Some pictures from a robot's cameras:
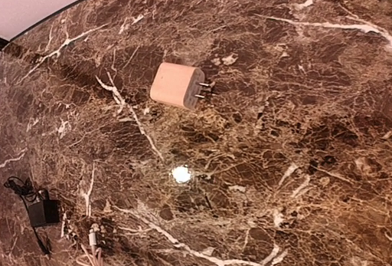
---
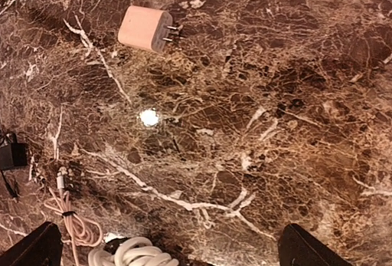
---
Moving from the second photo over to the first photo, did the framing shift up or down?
Up
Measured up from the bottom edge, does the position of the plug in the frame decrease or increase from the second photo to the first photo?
Decrease
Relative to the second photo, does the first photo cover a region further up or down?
Up
